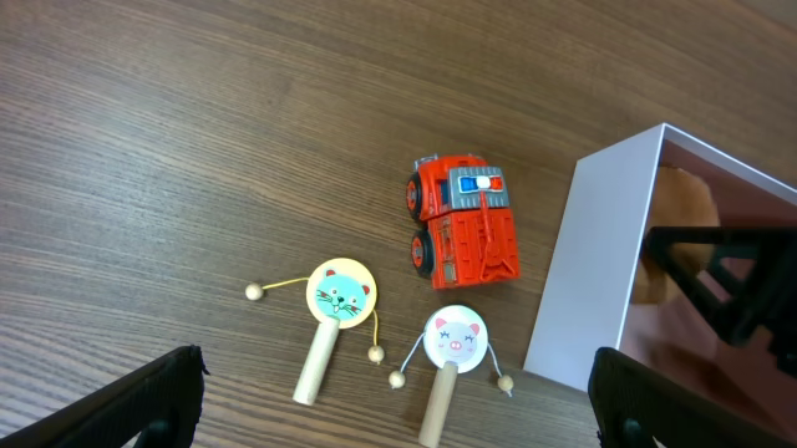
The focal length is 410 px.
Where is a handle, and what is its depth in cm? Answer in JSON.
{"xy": [314, 368], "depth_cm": 27.0}
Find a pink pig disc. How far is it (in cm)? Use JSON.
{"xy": [455, 340], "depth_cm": 30.3}
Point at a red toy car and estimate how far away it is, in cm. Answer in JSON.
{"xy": [463, 250], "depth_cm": 25.5}
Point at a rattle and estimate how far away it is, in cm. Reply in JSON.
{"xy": [341, 285], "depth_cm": 28.9}
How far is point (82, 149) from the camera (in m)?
0.273
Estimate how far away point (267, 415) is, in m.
0.274
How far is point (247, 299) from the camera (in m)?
0.282
